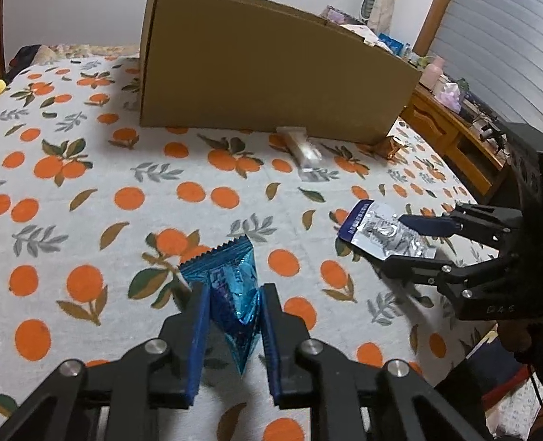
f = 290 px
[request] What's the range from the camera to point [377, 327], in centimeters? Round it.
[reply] 17 cm
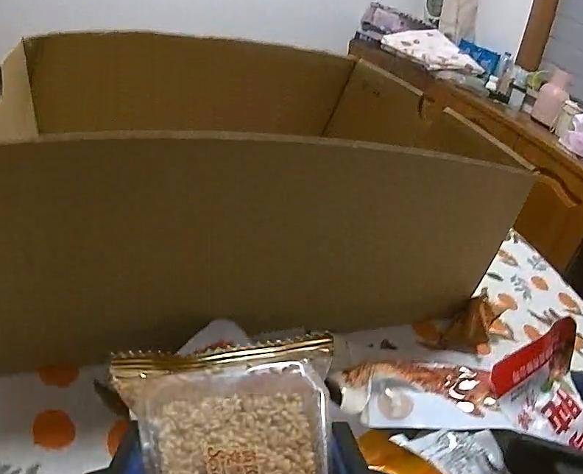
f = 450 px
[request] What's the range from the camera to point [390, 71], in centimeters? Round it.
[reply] 202 cm
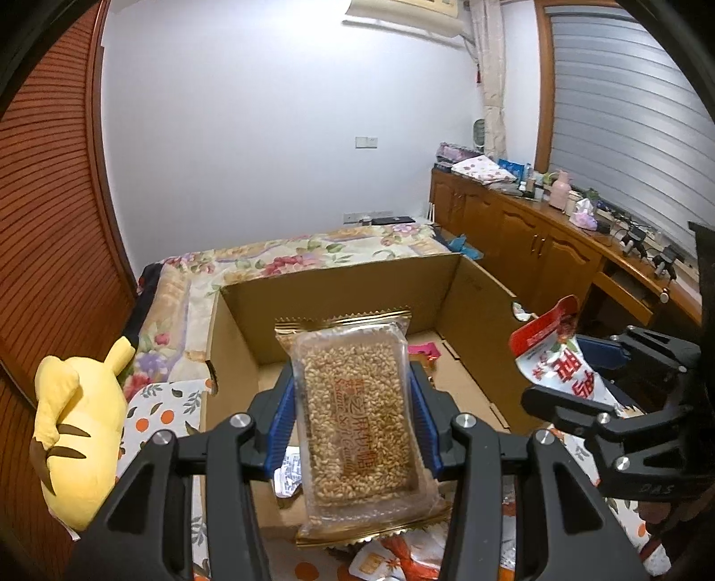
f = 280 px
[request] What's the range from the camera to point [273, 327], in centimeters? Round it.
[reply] 32 cm
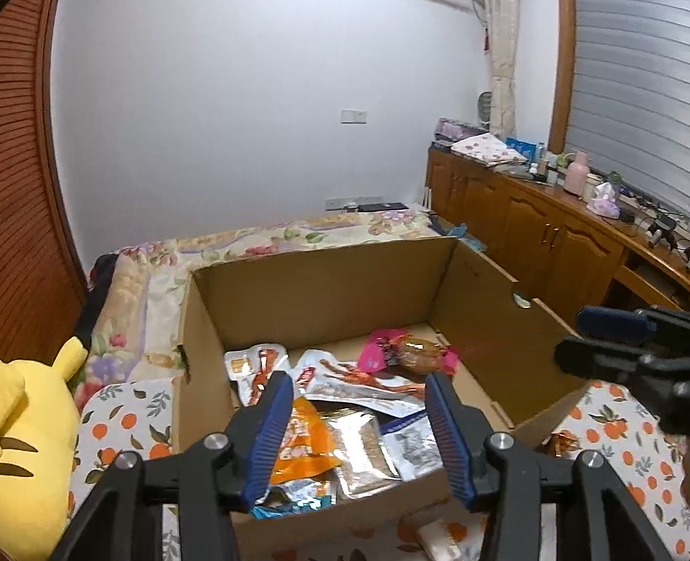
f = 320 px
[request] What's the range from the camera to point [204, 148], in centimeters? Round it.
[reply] 168 cm
